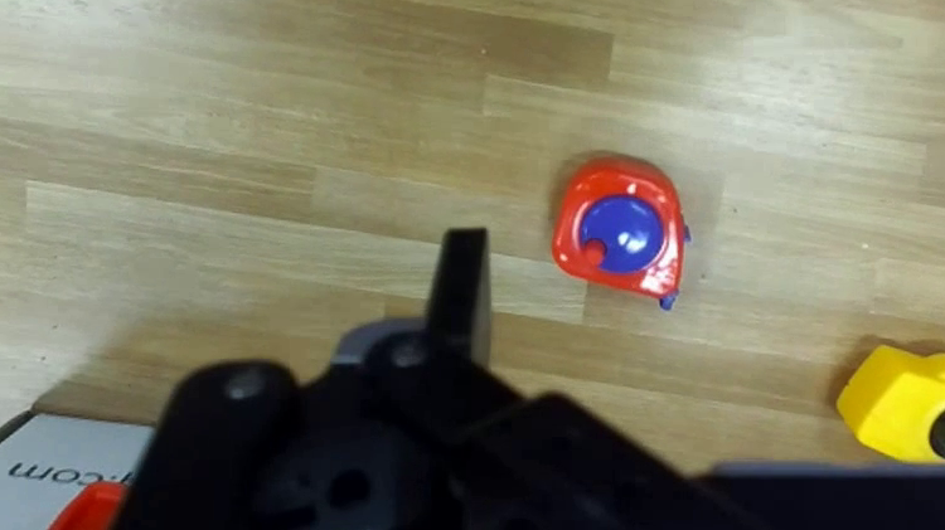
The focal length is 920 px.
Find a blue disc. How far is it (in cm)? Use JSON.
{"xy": [619, 218], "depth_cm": 38.3}
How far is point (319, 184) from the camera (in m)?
0.417
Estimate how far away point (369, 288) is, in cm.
42.7
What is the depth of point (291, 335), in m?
0.433
